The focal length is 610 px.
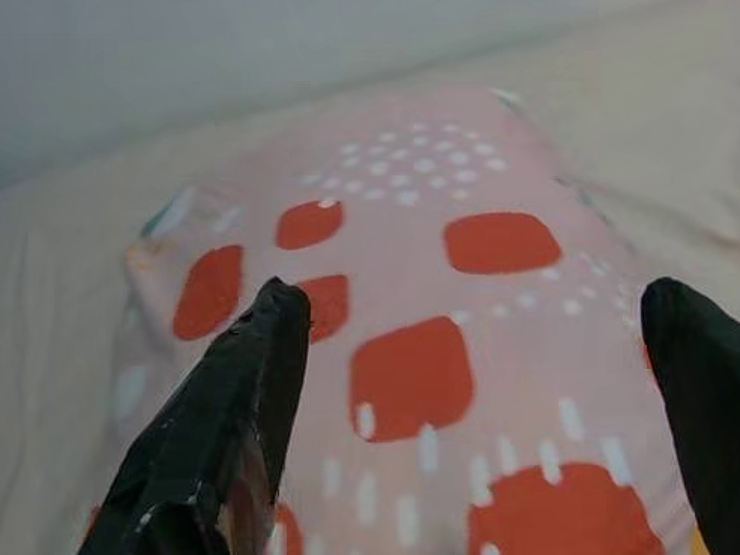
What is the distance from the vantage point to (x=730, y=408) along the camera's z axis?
0.076m

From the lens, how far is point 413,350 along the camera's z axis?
0.838 ft

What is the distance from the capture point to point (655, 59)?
77.9 centimetres

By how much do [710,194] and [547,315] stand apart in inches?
15.33

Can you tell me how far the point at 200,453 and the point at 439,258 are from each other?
237mm

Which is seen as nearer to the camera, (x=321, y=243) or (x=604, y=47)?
(x=321, y=243)

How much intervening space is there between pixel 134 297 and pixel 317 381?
0.609 feet

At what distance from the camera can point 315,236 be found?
1.123 ft

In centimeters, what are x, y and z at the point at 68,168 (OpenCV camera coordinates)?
(-41.4, -15.1, 86.4)

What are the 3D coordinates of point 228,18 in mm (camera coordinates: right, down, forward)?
(-186, -343, 807)

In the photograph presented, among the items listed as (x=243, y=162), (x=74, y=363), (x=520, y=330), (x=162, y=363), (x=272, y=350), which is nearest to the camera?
(x=272, y=350)

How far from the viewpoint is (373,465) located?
22.4 cm

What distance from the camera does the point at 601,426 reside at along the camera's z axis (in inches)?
8.39

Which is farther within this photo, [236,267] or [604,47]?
[604,47]

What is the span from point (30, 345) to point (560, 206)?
506 mm

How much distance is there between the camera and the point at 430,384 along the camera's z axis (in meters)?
0.240

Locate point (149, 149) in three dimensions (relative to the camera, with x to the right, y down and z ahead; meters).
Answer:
(-0.301, -0.177, 0.853)

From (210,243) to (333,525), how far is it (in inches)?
8.61

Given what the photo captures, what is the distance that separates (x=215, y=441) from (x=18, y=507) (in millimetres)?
474

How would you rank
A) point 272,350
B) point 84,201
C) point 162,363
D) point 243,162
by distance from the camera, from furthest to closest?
point 84,201, point 243,162, point 162,363, point 272,350

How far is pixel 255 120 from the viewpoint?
33.41 inches

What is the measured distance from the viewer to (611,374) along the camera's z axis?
0.232m
